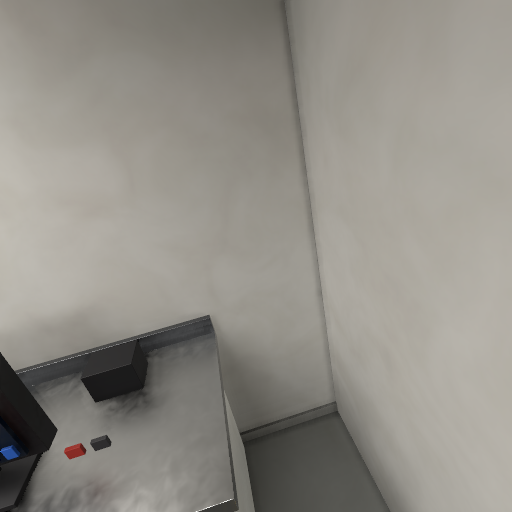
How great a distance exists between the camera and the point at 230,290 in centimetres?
150.1

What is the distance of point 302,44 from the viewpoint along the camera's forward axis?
1038 mm

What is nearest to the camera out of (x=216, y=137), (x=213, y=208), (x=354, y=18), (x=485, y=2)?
(x=485, y=2)

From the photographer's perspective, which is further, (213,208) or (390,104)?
(213,208)

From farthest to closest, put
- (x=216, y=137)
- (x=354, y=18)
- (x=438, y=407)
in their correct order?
1. (x=216, y=137)
2. (x=438, y=407)
3. (x=354, y=18)

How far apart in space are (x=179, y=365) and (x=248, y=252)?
598 mm

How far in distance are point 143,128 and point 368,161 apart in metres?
0.845

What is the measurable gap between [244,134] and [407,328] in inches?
36.87

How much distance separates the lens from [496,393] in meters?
0.599

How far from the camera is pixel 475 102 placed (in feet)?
1.572

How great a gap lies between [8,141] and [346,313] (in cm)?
148.3

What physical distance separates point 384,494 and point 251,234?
57.16 inches

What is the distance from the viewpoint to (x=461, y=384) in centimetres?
69.6

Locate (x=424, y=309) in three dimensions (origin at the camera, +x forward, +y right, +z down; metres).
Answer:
(0.759, 0.428, 0.136)

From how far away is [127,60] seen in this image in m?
1.061

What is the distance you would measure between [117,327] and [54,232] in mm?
522

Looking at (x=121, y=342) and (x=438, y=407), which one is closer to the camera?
(x=438, y=407)

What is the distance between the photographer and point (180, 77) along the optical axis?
1.112 metres

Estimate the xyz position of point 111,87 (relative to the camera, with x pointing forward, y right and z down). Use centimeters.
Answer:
(108.2, -52.3, -61.0)

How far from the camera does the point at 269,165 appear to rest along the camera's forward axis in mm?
1301

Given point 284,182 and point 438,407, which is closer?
point 438,407

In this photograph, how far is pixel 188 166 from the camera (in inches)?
48.71

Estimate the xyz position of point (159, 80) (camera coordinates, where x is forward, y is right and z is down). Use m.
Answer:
(1.103, -0.356, -0.648)
